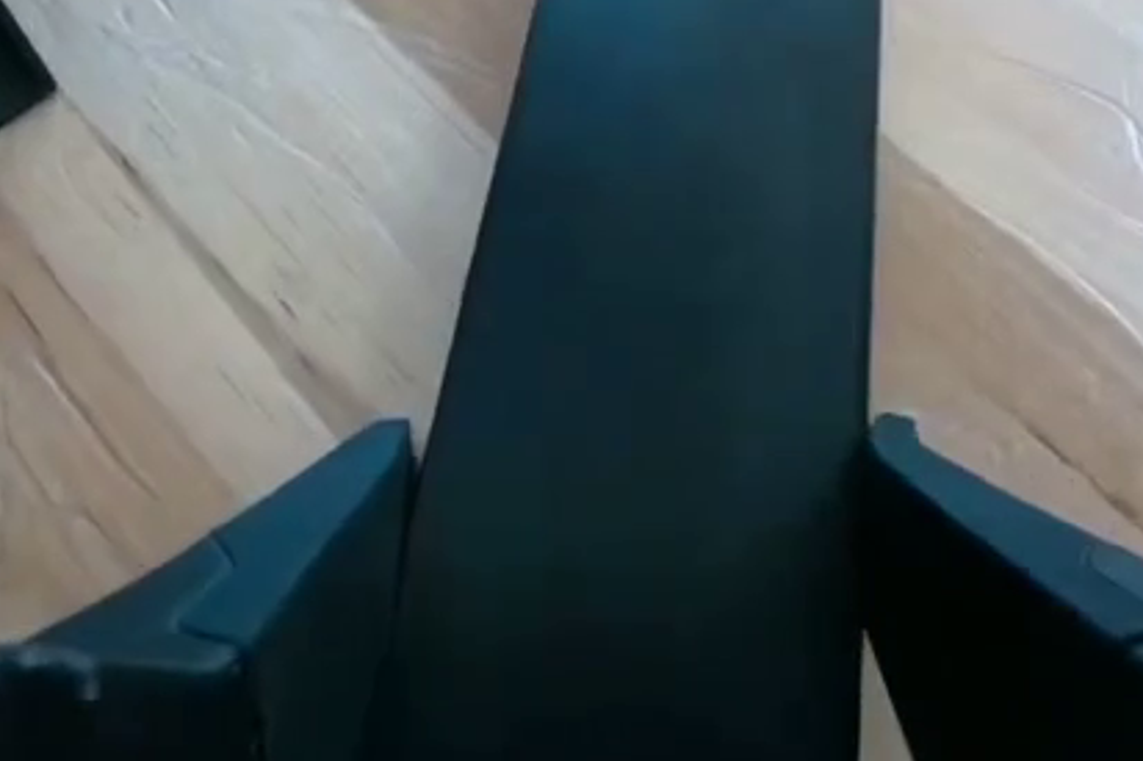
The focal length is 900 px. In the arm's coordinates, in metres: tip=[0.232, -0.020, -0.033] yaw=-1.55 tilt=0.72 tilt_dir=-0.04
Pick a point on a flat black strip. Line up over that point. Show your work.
Flat black strip: at (684, 231)
Going straight down, the gripper lands at: (632, 468)
Offset right in the image ≈ 0.006 m
Offset up in the image ≈ 0.026 m
Image right, in the arm's axes = (cos(yaw), sin(yaw)) = (cos(-1.55), sin(-1.55)) = (0.021, -1.000)
Image up, in the arm's axes = (-sin(yaw), cos(yaw)) = (1.000, 0.021)
Move = offset right × image right + offset up × image up = 0.006 × (0.021, -1.000) + 0.026 × (1.000, 0.021) = (0.026, -0.005) m
Target = tip + move = (0.232, -0.020) + (0.026, -0.005) = (0.258, -0.025) m
Length of the move = √(0.026² + (-0.005)²) = 0.026 m
Lined up already (within 0.02 m)? 0.026 ≥ 0.02, so no
